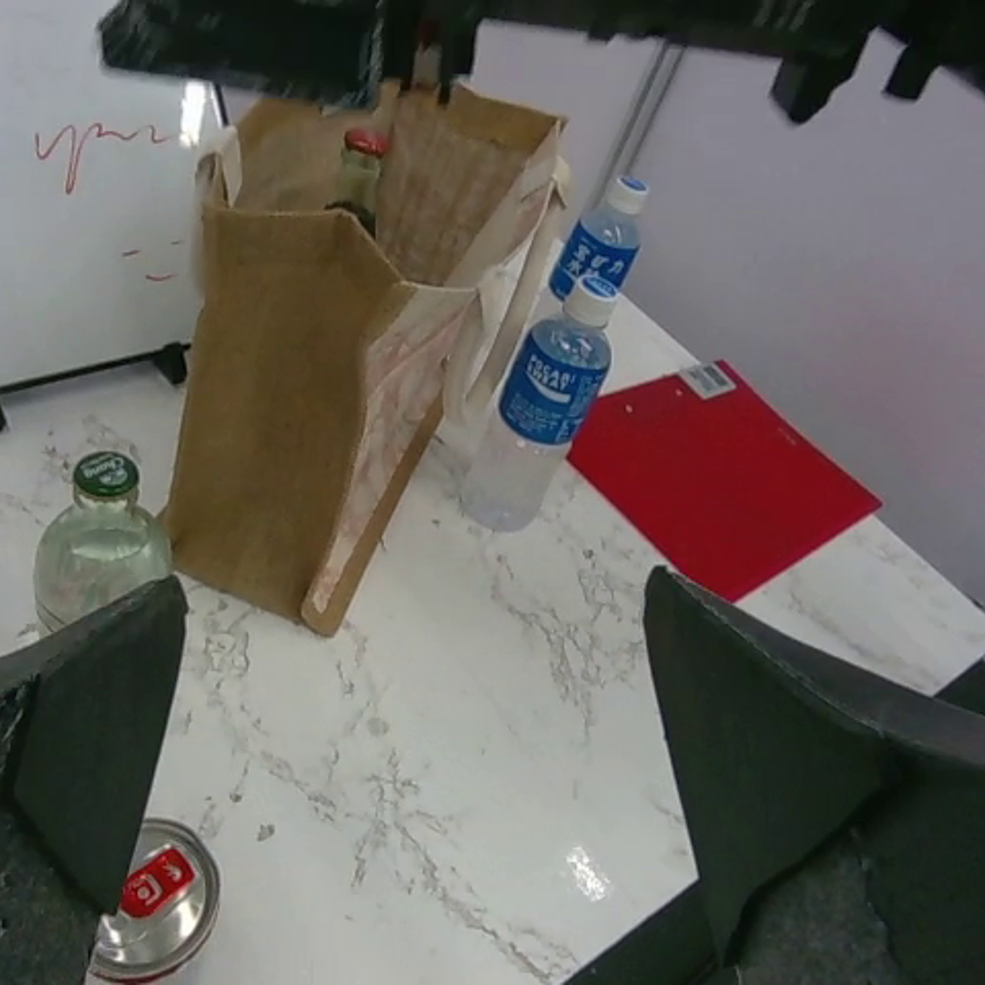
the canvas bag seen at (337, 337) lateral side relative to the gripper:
left
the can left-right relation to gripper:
left
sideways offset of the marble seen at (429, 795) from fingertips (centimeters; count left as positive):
-0.7
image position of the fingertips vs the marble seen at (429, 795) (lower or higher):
higher
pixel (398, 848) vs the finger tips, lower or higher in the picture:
lower
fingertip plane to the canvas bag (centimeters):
23.7
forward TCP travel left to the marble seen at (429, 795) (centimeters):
8.3
